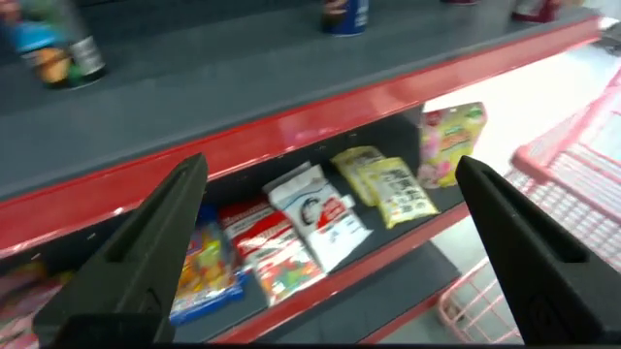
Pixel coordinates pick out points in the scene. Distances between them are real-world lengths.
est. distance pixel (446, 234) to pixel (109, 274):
1255 mm
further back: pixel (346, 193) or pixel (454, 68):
pixel (346, 193)
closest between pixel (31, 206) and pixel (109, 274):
pixel (109, 274)
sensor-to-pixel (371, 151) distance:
864 mm
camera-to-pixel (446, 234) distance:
1186 mm
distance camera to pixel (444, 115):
713 mm
